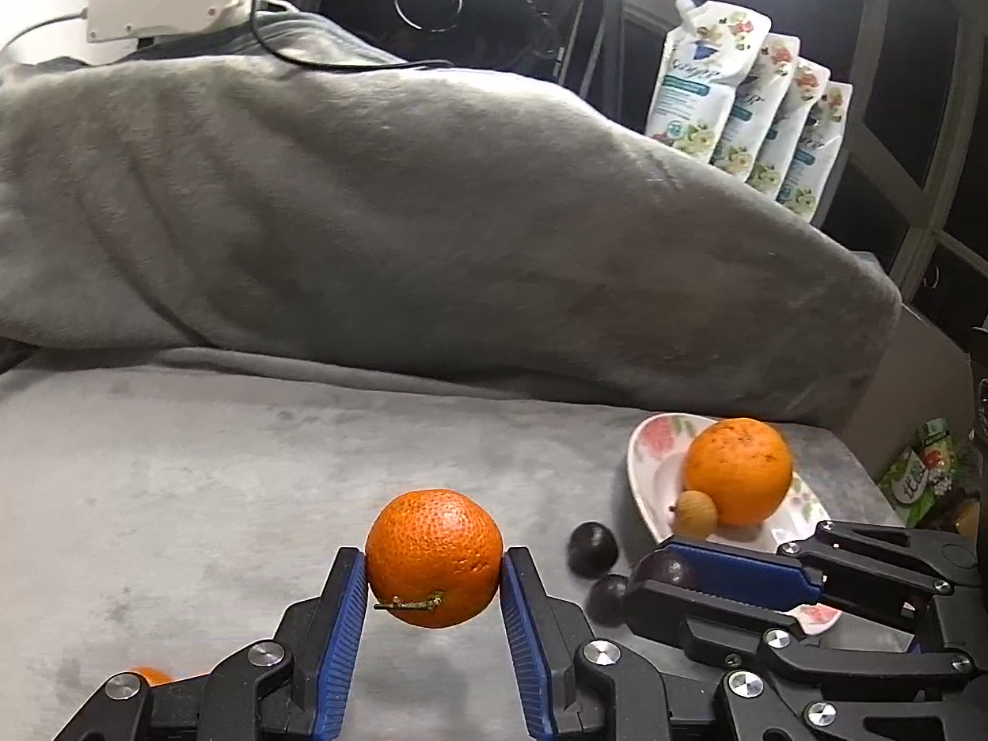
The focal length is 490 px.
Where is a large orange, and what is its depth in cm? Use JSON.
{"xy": [432, 551], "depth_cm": 11.2}
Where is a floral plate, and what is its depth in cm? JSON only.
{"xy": [661, 440], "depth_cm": 29.3}
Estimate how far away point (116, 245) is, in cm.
23.2
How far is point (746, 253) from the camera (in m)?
0.287
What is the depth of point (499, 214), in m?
0.248
